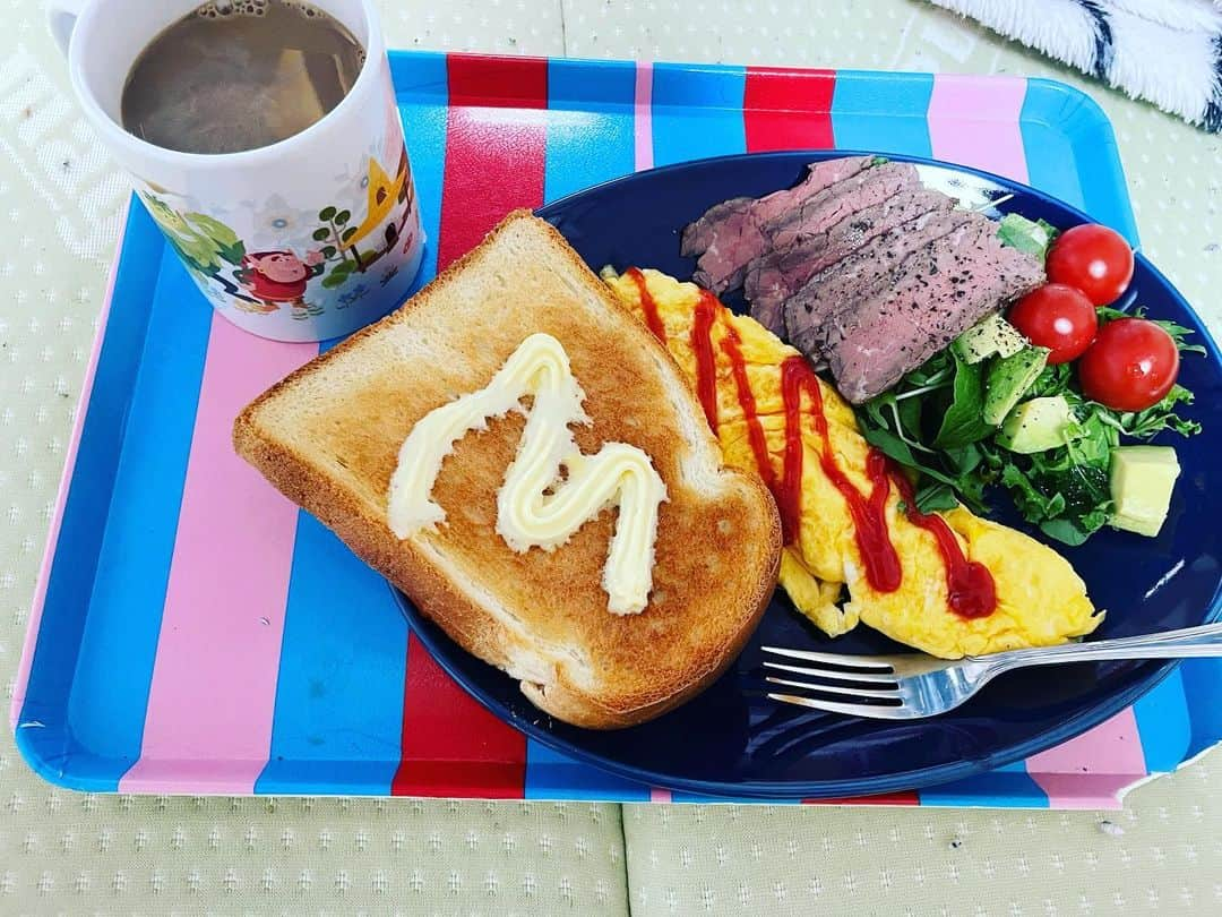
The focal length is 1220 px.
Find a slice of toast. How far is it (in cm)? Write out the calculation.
Position in the image: (468, 553)
Edge pixels: (354, 336), (732, 659)
Span in the image = sqrt((732 - 354)^2 + (659 - 336)^2) = 497 px
True span ≈ 12.2 cm
Depth = focal length * true span / span in the image = 1220 * 12.2 / 497 = 29.9 cm
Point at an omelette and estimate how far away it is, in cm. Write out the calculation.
Position in the image: (857, 497)
Edge pixels: (608, 273), (1018, 646)
Span in the image = sqrt((1018 - 608)^2 + (646 - 273)^2) = 554 px
True span ≈ 14.5 cm
Depth = focal length * true span / span in the image = 1220 * 14.5 / 554 = 31.9 cm
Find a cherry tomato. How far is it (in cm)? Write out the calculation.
Position in the image: (1056, 320)
Edge pixels: (1016, 302), (1094, 339)
Span in the image = sqrt((1094 - 1016)^2 + (339 - 302)^2) = 86 px
True span ≈ 2.3 cm
Depth = focal length * true span / span in the image = 1220 * 2.3 / 86 = 32.6 cm
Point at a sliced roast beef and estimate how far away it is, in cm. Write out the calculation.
Position in the image: (927, 308)
Edge pixels: (834, 375), (1017, 249)
Span in the image = sqrt((1017 - 834)^2 + (375 - 249)^2) = 222 px
True span ≈ 5.9 cm
Depth = focal length * true span / span in the image = 1220 * 5.9 / 222 = 32.4 cm
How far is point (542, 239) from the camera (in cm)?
32.7
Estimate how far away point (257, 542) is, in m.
0.328
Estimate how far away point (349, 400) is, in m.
0.305
